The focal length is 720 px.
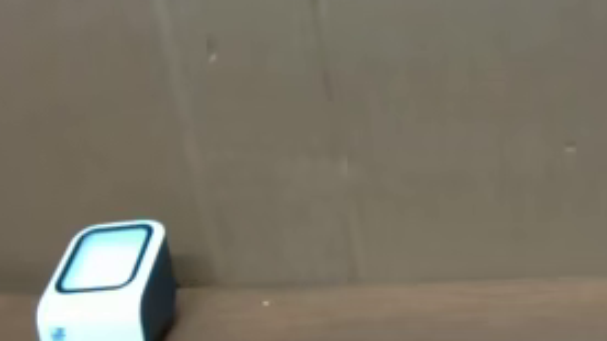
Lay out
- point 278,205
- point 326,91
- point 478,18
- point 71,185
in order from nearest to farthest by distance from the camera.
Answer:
point 478,18 → point 326,91 → point 278,205 → point 71,185

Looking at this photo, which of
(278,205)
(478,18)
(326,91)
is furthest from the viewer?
(278,205)

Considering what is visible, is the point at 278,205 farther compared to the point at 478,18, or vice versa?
the point at 278,205

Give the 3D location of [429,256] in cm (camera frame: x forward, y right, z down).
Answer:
(64.1, 11.6, 7.8)

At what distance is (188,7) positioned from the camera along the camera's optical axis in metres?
0.637

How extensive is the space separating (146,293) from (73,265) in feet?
0.267

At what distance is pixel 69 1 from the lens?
0.670 metres

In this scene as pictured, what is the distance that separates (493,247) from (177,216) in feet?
1.000

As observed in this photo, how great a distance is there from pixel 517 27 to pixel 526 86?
47mm

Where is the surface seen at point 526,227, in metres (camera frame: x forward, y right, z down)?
(0.608, 0.194, 0.050)

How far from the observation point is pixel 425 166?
2.029ft

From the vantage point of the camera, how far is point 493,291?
0.602 metres

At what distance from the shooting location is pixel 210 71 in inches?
25.59

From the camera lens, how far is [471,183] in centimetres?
61.1

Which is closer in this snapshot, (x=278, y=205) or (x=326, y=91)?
(x=326, y=91)

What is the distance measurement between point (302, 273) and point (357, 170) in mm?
121

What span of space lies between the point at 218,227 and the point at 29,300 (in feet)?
0.768

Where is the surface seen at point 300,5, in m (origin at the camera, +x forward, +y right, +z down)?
(0.608, -0.001, -0.134)

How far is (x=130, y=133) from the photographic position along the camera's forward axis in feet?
2.278

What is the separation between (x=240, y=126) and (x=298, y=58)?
0.275 ft

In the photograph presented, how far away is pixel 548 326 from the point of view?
53.4cm

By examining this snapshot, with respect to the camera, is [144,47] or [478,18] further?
[144,47]

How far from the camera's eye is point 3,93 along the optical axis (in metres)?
0.724
